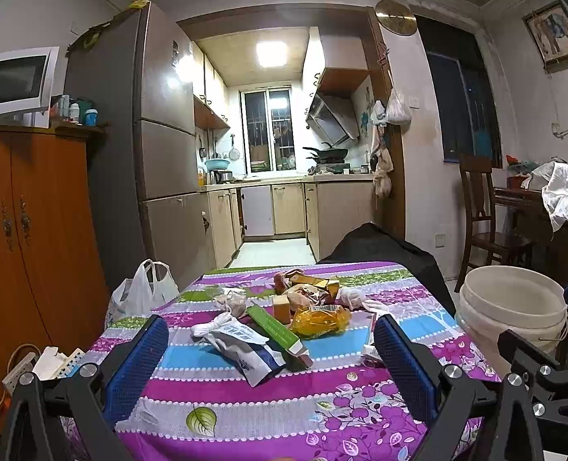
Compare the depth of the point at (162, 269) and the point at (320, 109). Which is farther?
The point at (320, 109)
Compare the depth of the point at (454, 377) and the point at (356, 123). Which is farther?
The point at (356, 123)
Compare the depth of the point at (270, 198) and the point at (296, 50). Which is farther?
The point at (270, 198)
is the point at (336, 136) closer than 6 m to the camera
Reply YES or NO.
YES
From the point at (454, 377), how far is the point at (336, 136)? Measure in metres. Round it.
2.9 m
